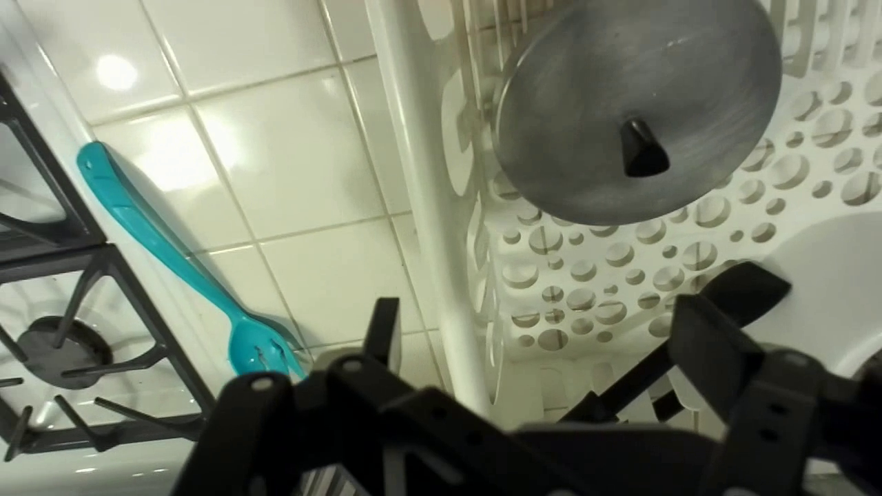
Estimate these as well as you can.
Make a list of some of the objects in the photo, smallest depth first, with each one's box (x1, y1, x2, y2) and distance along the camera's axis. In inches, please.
metal pot lid: [493, 0, 782, 225]; 10.8 in
white plastic dish rack: [367, 0, 882, 427]; 16.2 in
turquoise slotted spoon: [77, 142, 305, 378]; 18.0 in
gas stove: [0, 0, 234, 495]; 18.4 in

